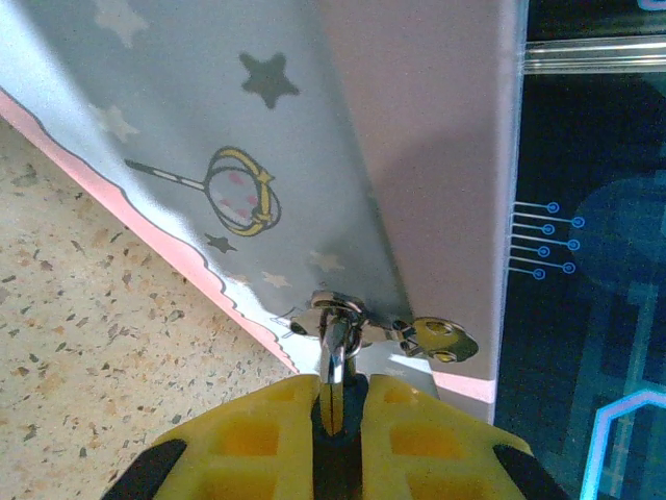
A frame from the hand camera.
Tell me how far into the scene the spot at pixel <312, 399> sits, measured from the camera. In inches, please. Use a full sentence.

Relative to the camera, the spot at pixel <312, 399> sits at a depth of 3.1 in.

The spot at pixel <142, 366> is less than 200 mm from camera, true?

yes

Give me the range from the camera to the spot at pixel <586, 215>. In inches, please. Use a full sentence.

The spot at pixel <586, 215> appears at a camera distance of 24.9 in.

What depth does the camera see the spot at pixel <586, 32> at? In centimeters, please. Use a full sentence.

From the lens, the spot at pixel <586, 32> is about 63.0 cm away.

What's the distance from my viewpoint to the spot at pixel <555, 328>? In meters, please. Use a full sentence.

The z-distance from the camera to the spot at pixel <555, 328> is 0.619 m.

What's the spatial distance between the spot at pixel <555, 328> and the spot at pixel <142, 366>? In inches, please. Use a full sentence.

Measured in 3D, the distance from the spot at pixel <555, 328> to the spot at pixel <142, 366> is 25.5 in.

